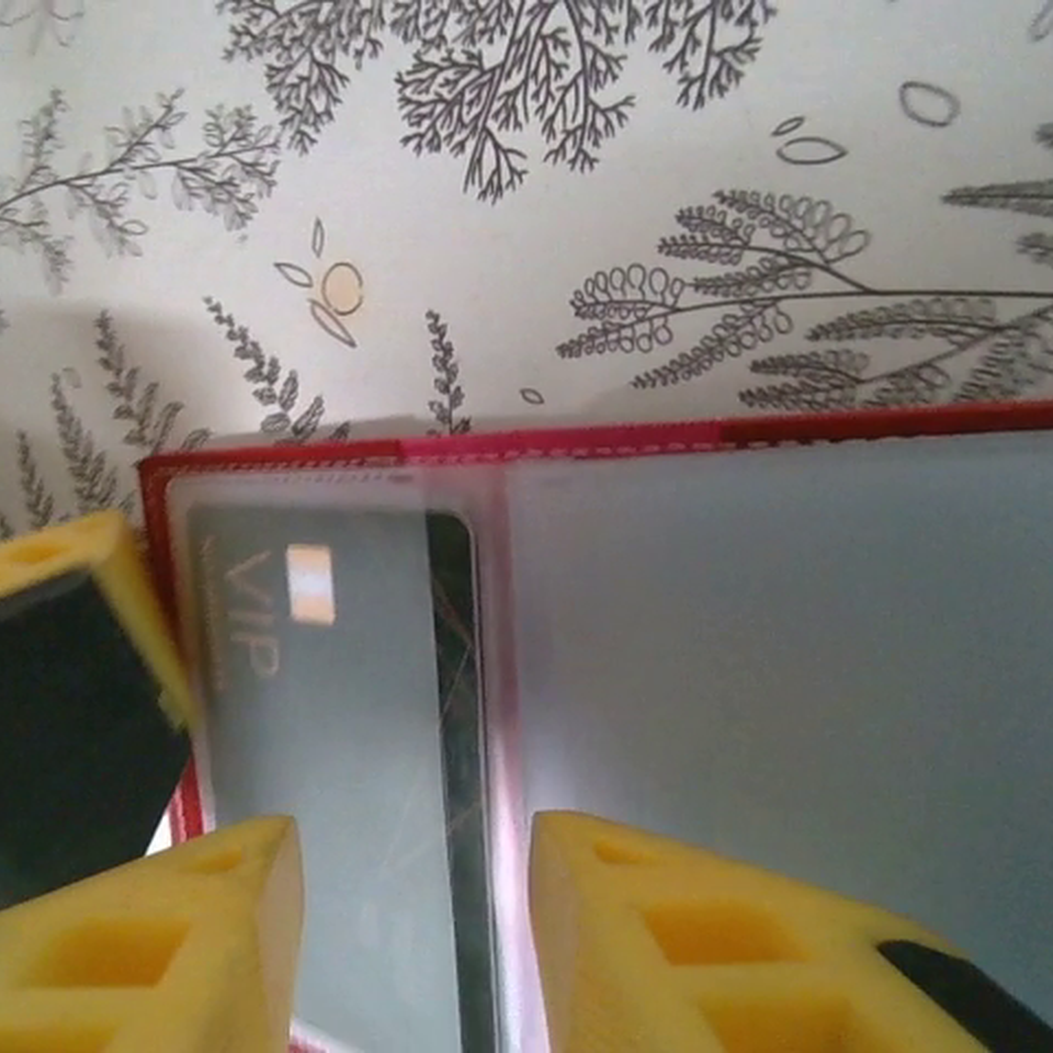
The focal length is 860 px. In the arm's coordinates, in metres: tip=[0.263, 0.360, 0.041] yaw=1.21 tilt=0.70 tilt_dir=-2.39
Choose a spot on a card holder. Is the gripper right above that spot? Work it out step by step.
Card holder: at (685, 422)
Going straight down, the gripper lands at: (523, 776)
Offset right in the image ≈ 0.018 m
Offset up in the image ≈ 0.045 m
Image right, in the arm's axes = (cos(yaw), sin(yaw)) = (cos(1.21), sin(1.21)) = (0.353, 0.936)
Image up, in the arm's axes = (-sin(yaw), cos(yaw)) = (-0.936, 0.353)
Move = offset right × image right + offset up × image up = 0.018 × (0.353, 0.936) + 0.045 × (-0.936, 0.353) = (-0.036, 0.033) m
Target = tip + move = (0.263, 0.360) + (-0.036, 0.033) = (0.227, 0.393) m
Length of the move = √((-0.036)² + 0.033²) = 0.049 m
Lined up (within 0.02 m)? 0.049 ≥ 0.02, so no
